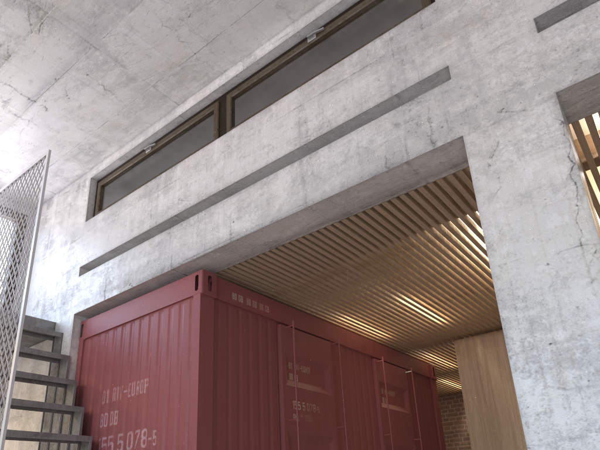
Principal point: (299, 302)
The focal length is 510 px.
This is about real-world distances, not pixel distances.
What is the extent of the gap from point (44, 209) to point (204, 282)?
3569 millimetres

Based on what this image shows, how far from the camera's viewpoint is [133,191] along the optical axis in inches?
219

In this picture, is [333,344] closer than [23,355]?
No

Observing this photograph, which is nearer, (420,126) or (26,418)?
(420,126)

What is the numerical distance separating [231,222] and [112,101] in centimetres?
213

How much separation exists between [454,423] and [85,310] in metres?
7.92

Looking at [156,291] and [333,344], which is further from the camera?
[333,344]

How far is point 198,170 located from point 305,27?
5.04 ft

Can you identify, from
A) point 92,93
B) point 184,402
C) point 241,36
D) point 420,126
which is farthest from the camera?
point 92,93

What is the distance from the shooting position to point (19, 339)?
387 cm

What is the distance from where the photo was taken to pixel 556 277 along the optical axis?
2548 mm

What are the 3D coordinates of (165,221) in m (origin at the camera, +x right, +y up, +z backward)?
(-1.28, 0.77, -4.90)

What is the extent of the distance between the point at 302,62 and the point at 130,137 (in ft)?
7.59

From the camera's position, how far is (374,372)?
6543mm

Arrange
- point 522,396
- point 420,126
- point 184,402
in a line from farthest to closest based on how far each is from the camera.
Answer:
point 184,402 > point 420,126 > point 522,396

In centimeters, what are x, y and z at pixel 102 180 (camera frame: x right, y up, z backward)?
(-233, 145, -608)

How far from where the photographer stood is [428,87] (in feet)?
11.4

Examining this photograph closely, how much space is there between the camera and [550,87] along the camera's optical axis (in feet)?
9.30

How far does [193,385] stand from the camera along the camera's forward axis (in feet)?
13.7

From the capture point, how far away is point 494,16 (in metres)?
3.19

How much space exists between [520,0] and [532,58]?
44 cm

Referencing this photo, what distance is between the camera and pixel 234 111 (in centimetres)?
484

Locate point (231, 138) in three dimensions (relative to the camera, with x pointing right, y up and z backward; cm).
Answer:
(-61, 146, -457)
